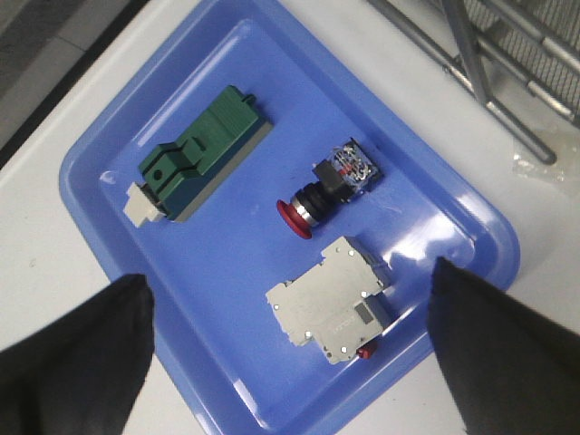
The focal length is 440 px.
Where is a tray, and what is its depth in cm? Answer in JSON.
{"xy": [210, 266], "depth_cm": 38.6}
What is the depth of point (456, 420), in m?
0.30
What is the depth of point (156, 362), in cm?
39.9
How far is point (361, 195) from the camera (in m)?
0.34
